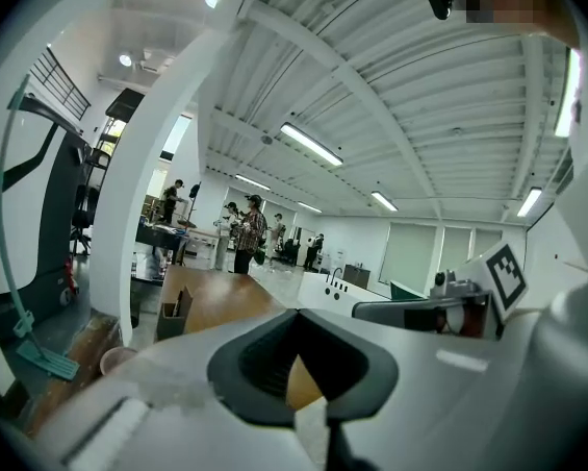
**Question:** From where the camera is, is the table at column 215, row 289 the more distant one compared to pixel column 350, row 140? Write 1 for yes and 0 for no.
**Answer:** 0

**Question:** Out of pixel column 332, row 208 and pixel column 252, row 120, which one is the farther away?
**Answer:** pixel column 332, row 208

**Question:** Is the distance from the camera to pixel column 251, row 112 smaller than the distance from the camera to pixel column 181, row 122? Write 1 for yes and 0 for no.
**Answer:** 1

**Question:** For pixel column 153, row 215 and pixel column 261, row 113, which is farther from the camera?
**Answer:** pixel column 261, row 113

